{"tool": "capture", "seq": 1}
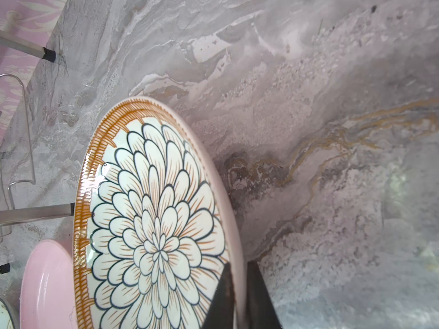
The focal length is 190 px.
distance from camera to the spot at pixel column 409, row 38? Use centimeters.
8.6

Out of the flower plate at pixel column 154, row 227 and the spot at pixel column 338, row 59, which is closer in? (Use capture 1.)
spot at pixel column 338, row 59

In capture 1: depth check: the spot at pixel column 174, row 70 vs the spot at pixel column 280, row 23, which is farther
spot at pixel column 174, row 70

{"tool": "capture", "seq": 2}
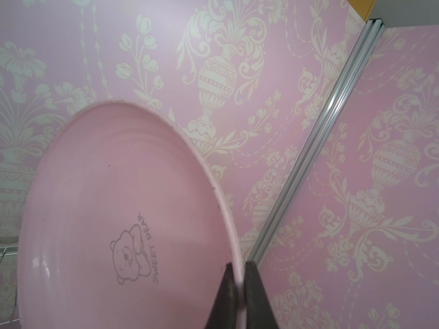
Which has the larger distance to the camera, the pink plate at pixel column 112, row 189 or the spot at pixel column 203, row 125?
spot at pixel column 203, row 125

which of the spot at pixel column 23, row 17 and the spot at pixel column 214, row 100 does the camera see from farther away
spot at pixel column 214, row 100

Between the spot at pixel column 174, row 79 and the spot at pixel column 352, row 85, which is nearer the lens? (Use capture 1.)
spot at pixel column 352, row 85

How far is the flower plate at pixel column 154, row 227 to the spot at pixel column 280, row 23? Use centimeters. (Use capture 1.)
17.7

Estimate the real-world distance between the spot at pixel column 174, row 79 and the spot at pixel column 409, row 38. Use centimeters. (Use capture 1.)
16.4

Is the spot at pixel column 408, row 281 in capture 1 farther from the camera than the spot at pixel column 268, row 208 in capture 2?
no

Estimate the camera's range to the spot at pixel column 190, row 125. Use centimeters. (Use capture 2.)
41.6

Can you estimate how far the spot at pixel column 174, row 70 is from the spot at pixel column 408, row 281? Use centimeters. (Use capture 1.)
21.1

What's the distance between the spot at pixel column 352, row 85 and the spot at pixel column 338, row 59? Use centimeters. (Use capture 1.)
1.7

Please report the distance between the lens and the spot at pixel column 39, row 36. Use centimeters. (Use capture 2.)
29.4

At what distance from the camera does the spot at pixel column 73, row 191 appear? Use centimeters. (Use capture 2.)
17.0

